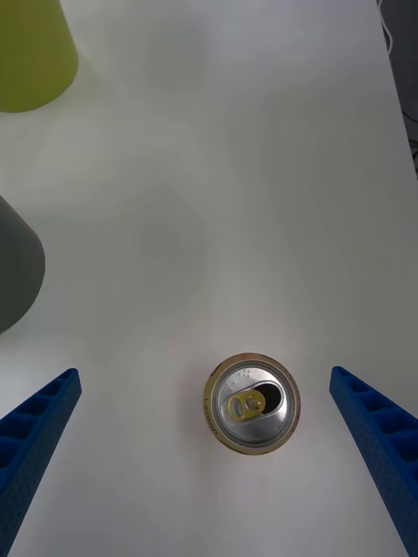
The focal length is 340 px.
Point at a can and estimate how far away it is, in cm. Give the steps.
Position in the image: (250, 403)
Endpoints: (252, 352), (252, 454)
Span in pixels = 454 - 352 = 102 px
Real span ≈ 6.3 cm
Depth = focal length · real span / span in pixels = 340 · 6.3 / 102 = 21.0 cm
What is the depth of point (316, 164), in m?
0.421
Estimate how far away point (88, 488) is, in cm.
31.9
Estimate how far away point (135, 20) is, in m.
0.517
